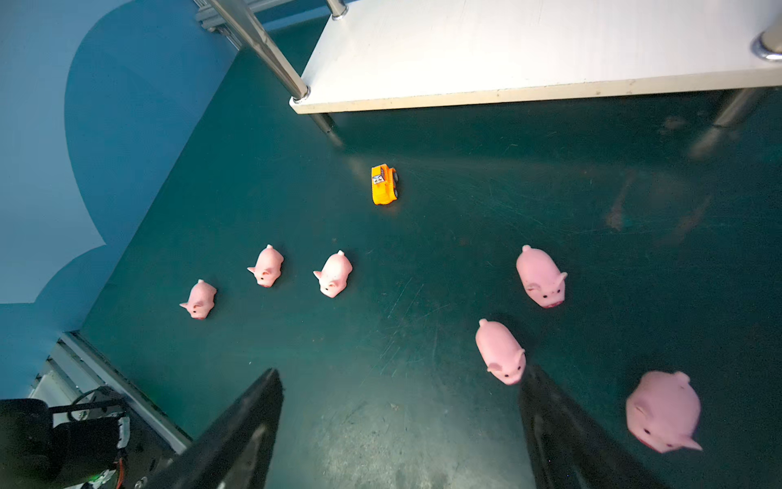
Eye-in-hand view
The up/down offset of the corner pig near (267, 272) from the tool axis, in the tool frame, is 123 mm down.
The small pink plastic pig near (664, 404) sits 204 mm from the gripper's fingertips.
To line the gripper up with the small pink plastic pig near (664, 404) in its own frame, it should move 177 mm right and 90 mm down.
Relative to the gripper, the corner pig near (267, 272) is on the left.
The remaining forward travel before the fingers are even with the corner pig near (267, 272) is 233 mm.
